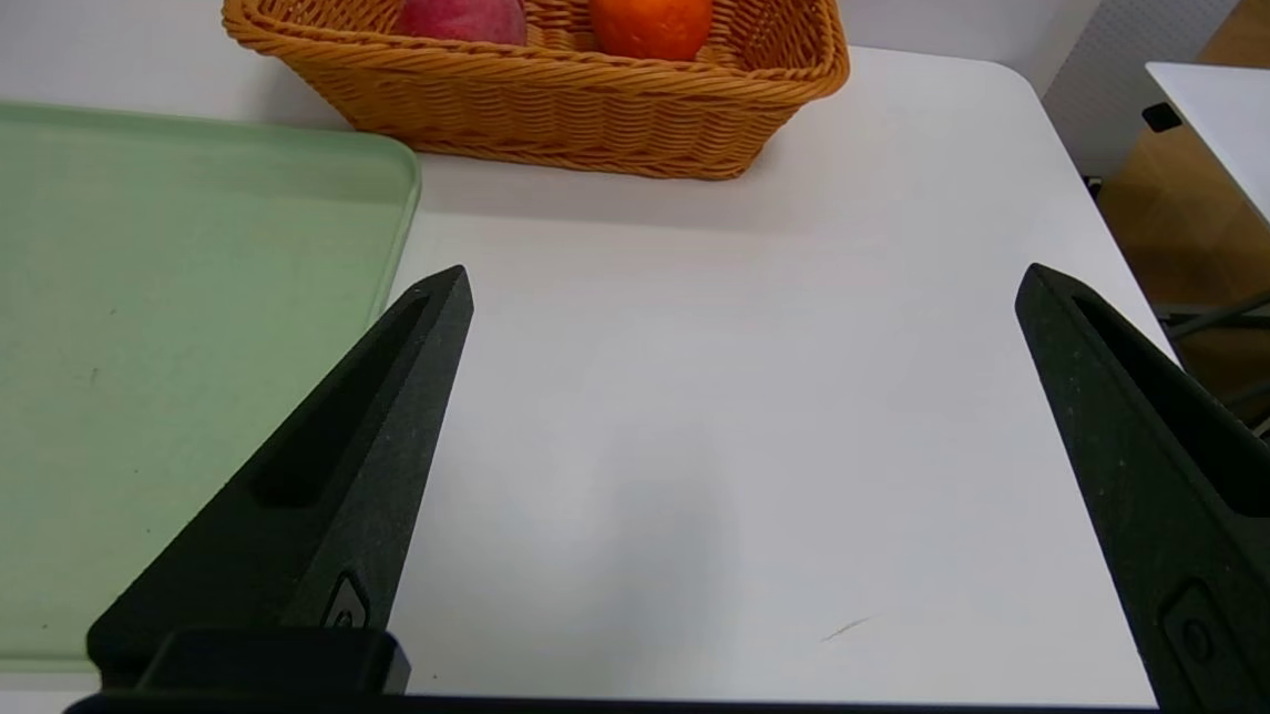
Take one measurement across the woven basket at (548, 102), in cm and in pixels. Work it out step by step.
Actual size ≈ 27.6 cm
Edges: (247, 47), (846, 47)
Apparent size = 846 − 247 = 599 px
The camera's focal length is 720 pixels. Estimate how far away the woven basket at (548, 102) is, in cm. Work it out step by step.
Depth = focal length × actual size ÷ apparent size = 720 × 27.6 ÷ 599 = 33.2 cm
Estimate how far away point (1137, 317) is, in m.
0.39
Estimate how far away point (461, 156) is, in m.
0.41
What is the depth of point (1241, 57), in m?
2.35
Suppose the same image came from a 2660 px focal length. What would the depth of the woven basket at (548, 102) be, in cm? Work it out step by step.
Depth = focal length × actual size ÷ apparent size = 2660 × 27.6 ÷ 599 = 122.6 cm
